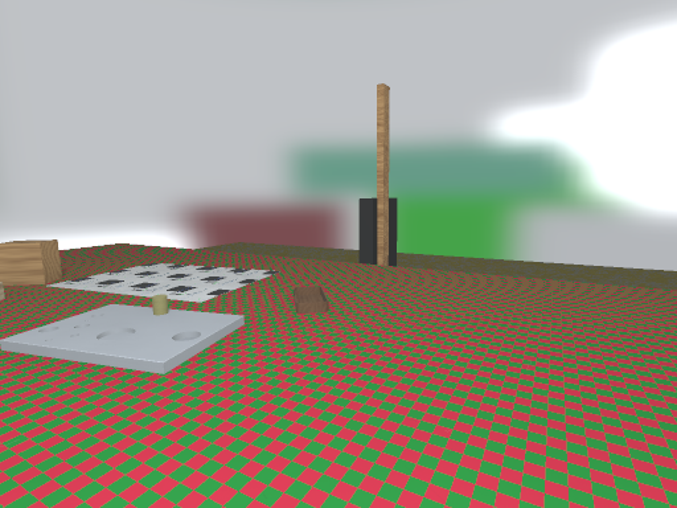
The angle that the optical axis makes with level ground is 9°.
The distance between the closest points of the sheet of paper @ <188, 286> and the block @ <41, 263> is 13 mm.
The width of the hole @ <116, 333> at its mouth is 31 mm.
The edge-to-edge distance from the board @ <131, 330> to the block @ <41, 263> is 247 mm.
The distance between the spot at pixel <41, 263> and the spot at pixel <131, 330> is 358 mm.
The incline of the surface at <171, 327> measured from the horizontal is 1°.
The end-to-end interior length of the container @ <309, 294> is 75 mm.
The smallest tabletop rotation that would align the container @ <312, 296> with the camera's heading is 9°.
